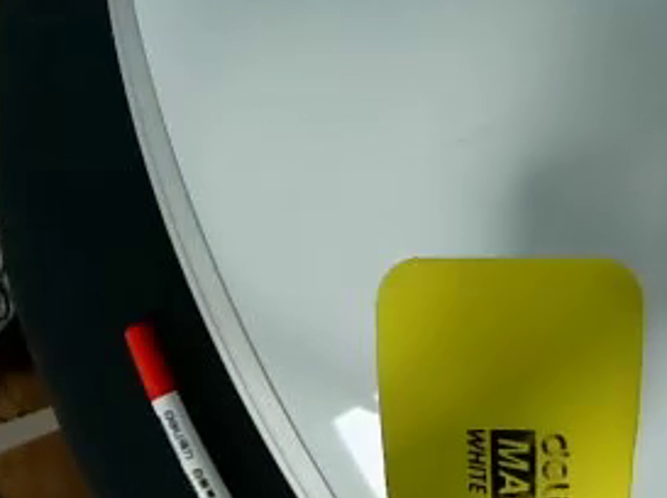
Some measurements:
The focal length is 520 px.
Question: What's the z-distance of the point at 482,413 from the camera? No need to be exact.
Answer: 0.08 meters

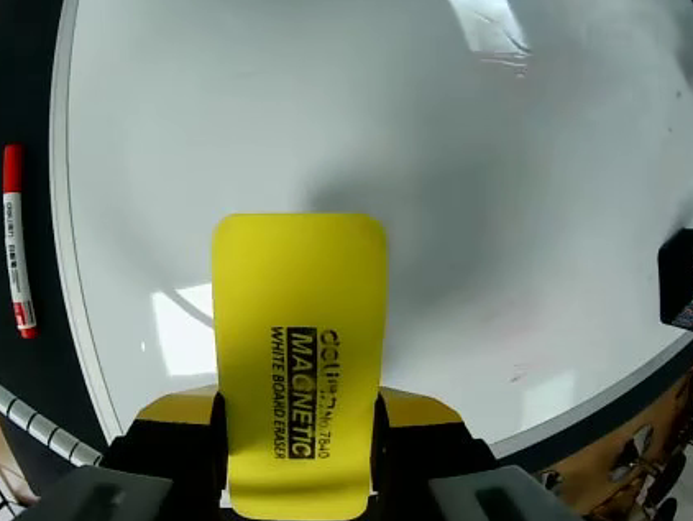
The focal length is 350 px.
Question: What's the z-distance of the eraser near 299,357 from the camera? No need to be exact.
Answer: 0.09 meters

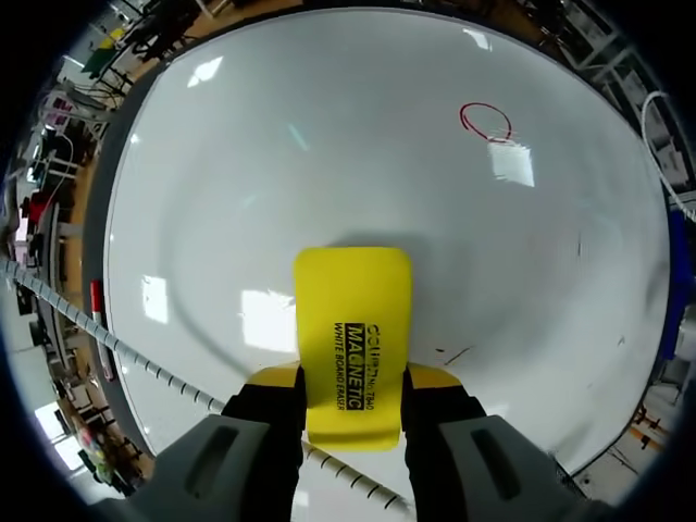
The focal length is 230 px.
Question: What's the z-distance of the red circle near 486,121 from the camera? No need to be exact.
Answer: 0.11 meters

